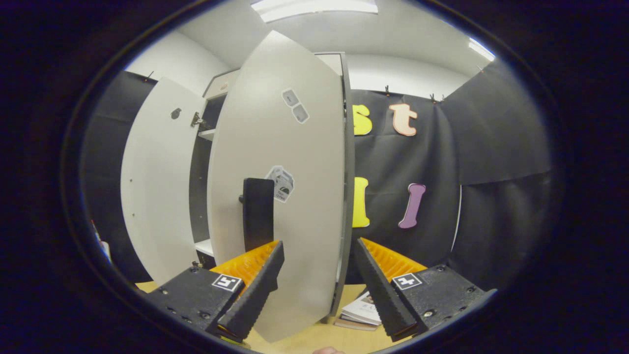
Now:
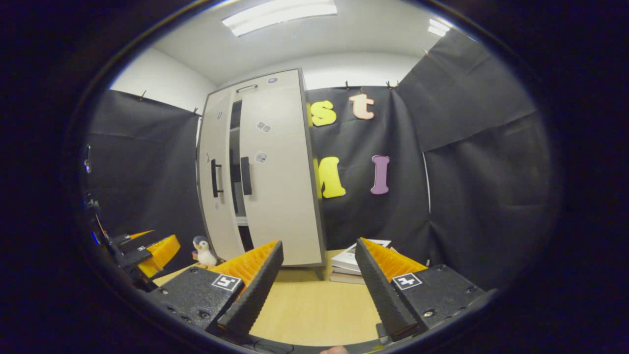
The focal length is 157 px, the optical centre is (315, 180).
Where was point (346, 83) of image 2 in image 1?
[386, 88]
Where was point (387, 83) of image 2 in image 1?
[431, 96]
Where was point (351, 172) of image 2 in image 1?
[380, 200]
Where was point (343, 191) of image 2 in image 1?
[366, 222]
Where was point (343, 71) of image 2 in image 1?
[380, 75]
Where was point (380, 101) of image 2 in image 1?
[424, 116]
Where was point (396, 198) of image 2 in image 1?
[421, 234]
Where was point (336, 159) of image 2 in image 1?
[365, 181]
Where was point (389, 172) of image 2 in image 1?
[422, 204]
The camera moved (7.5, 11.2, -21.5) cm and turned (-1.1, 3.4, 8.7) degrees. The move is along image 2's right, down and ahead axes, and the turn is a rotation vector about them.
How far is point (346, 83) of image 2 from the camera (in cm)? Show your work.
Same point in image 1: (386, 88)
Lens distortion: too large to triangulate
Estimated depth: about 112.9 cm
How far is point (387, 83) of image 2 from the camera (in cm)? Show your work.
Same point in image 1: (431, 96)
Lens distortion: too large to triangulate
Estimated depth: about 105.0 cm
